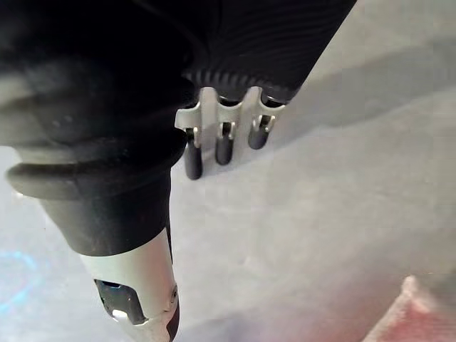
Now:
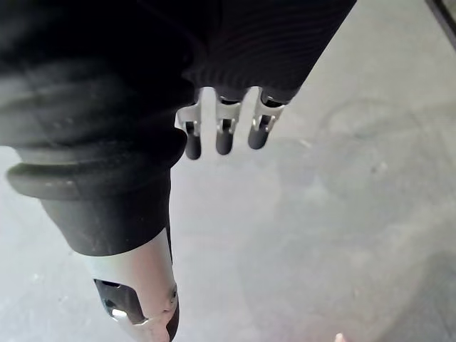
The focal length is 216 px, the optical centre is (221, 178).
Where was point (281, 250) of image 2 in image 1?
[356, 146]
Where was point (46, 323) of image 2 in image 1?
hidden
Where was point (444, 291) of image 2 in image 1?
out of view
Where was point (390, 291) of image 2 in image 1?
out of view
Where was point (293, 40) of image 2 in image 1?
on the gripper
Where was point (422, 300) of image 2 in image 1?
out of view
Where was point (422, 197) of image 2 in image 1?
out of view
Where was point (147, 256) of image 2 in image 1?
on the gripper
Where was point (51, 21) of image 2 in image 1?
on the gripper
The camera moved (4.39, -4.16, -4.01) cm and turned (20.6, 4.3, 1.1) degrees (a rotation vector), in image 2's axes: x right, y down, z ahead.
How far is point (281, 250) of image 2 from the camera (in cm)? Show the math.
In image 1: (356, 146)
Lens distortion: small
Corrected for the turn = (356, 146) rotated by (-20.6, -4.3, -1.1) degrees = (336, 222)
Parallax in x = 336 - 281 = 55 px
Pixels from centre = 336 - 221 = 115 px
Depth = (focal length · move right - pixels from centre · move ahead) / parallax = (216 · 4.39 - 115 · (-4.01)) / 55 = (948.24 - (-461.15)) / 55 = 1409.39 / 55 = 25.6 cm
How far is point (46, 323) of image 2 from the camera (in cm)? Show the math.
In image 1: hidden, so can't triangulate
Estimated depth ≈ 18.9 cm
